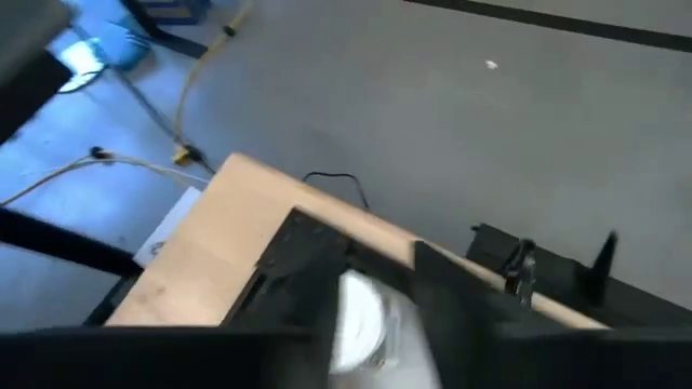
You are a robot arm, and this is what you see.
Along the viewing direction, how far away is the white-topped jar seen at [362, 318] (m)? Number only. 0.16
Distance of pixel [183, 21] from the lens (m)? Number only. 2.13
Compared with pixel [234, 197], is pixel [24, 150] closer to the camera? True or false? false
